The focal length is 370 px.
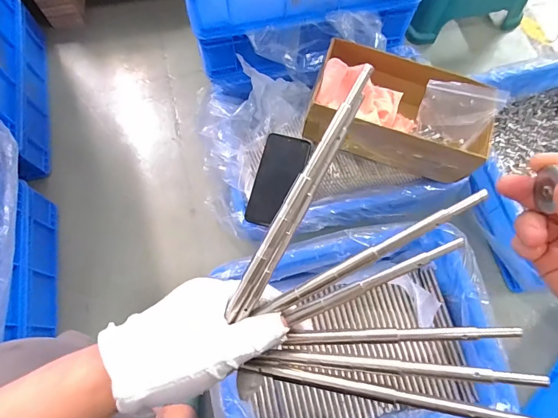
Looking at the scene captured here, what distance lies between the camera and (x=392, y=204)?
2.124 ft

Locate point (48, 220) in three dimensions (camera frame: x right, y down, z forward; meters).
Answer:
(-0.441, 0.022, 0.713)

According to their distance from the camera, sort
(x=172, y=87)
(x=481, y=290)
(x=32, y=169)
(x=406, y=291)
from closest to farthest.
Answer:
1. (x=481, y=290)
2. (x=406, y=291)
3. (x=32, y=169)
4. (x=172, y=87)

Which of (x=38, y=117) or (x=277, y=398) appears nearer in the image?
(x=277, y=398)

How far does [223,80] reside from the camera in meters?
0.711

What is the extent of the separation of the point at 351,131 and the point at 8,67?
66.7 centimetres

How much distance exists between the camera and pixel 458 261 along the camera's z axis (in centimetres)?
58.6

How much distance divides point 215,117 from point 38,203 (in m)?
0.368

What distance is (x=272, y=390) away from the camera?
60.1 cm

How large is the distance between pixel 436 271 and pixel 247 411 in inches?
15.09

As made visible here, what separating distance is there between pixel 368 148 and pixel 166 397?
1.602 feet

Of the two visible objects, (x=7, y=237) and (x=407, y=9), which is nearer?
(x=7, y=237)

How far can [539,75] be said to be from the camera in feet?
2.404

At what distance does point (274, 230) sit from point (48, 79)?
880mm

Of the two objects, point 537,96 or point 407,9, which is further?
point 537,96

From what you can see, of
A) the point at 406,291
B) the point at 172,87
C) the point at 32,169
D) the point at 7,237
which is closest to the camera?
the point at 7,237

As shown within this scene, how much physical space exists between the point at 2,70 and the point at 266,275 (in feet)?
2.491

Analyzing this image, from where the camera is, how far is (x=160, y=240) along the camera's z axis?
77.0 cm

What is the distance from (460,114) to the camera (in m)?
0.564

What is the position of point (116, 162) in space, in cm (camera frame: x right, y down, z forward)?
(-35.8, -10.3, 82.2)

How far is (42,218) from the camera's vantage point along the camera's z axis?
0.695 meters

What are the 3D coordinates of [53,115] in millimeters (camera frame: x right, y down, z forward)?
(-503, -209, 830)

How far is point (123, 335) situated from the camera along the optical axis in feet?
0.739
